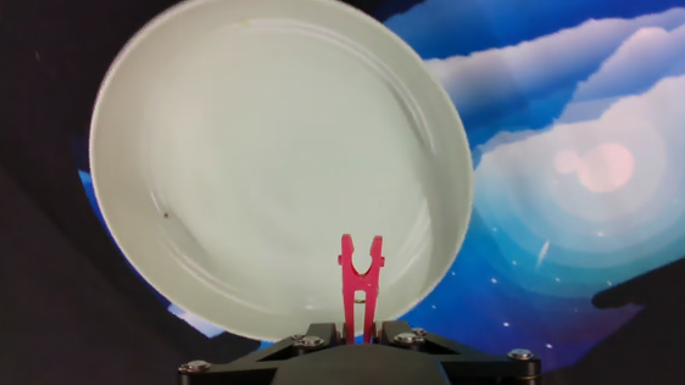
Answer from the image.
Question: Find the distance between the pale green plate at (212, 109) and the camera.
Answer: The pale green plate at (212, 109) sits about 30.1 cm away.

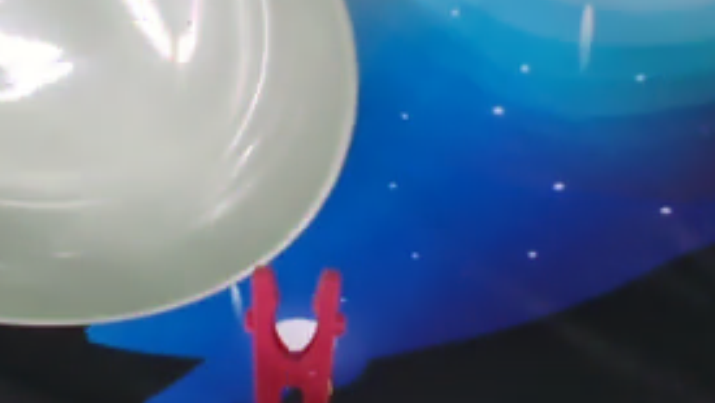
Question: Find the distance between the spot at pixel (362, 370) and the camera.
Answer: The spot at pixel (362, 370) sits about 41.1 cm away.

